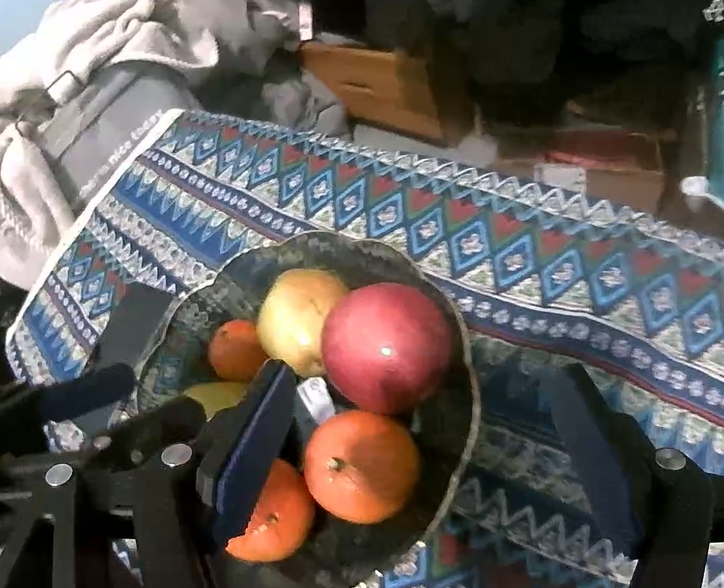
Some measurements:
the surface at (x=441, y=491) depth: 7.8 inches
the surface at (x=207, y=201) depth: 16.9 inches
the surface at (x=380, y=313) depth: 8.6 inches
